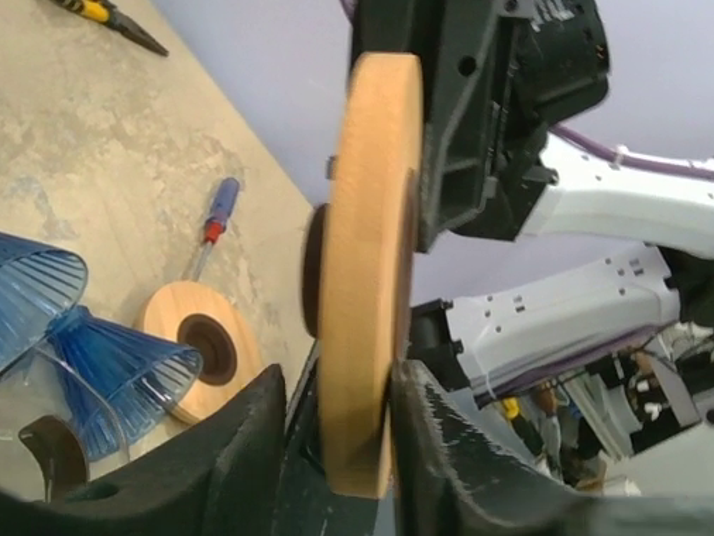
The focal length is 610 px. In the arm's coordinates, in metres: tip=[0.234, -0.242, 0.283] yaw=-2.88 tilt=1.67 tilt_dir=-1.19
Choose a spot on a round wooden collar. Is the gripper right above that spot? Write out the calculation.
Round wooden collar: at (367, 233)
Spot straight below the gripper: below the image
Gap right in the image ≈ -0.031 m
Gap up in the image ≈ -0.004 m
Image right, in the arm's axes = (cos(yaw), sin(yaw)) = (cos(-2.88), sin(-2.88)) = (-0.966, -0.259)
Image up, in the arm's axes = (-sin(yaw), cos(yaw)) = (0.259, -0.966)
Move = gap right · image right + gap up · image up = -0.031 · (-0.966, -0.259) + (-0.004) · (0.259, -0.966) = (0.029, 0.012) m
Goal = tip + move = (0.234, -0.242) + (0.029, 0.012) = (0.263, -0.230) m
Distance to move = √(0.029² + 0.012²) = 0.031 m
Lined up (within 0.02 m)? 0.031 ≥ 0.02, so no
